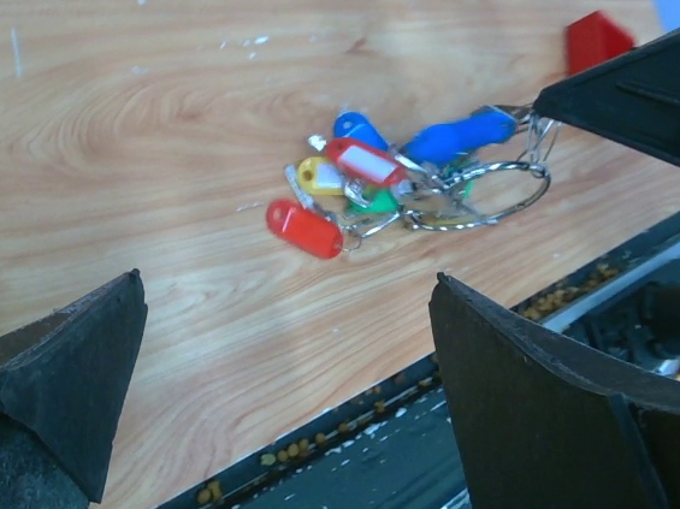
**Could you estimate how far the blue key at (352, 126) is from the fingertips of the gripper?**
Around 17.6 cm.

